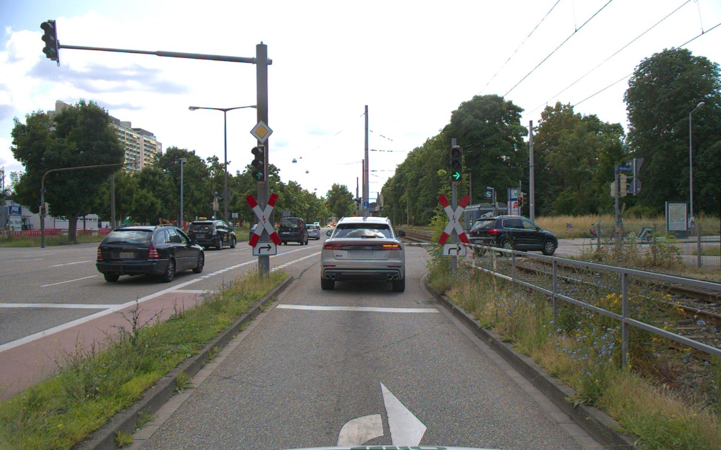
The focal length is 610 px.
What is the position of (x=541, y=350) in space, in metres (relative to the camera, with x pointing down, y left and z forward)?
(1.34, -1.90, 6.59)

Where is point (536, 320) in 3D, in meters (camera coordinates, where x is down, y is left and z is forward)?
(1.23, -2.21, 7.90)

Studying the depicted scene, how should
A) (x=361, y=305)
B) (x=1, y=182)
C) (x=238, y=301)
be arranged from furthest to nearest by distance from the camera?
(x=1, y=182)
(x=361, y=305)
(x=238, y=301)

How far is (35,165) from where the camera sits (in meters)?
50.7

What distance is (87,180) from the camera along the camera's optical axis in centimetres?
5254

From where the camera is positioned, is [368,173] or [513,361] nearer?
[513,361]

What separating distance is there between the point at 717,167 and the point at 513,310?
59.0 m

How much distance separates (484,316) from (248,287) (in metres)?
5.17

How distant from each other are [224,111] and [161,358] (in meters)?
44.2

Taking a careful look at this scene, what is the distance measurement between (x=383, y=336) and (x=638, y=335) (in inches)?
144

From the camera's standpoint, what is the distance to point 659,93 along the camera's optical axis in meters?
62.0

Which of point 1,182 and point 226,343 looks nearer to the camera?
point 226,343

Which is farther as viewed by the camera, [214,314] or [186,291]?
[186,291]

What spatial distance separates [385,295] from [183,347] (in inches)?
284

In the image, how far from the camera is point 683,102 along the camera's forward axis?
61979 mm

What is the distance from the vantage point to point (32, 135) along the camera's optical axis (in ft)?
165

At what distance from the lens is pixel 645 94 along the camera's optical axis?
212 ft

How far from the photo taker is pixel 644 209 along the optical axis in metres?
71.4

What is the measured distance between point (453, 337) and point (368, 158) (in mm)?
42352

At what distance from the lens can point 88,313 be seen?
10.6m

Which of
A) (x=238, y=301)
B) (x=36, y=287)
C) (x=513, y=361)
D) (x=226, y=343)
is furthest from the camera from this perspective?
(x=36, y=287)

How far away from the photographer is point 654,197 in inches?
2476

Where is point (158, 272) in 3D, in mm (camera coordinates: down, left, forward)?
(1185, 5107, 14882)
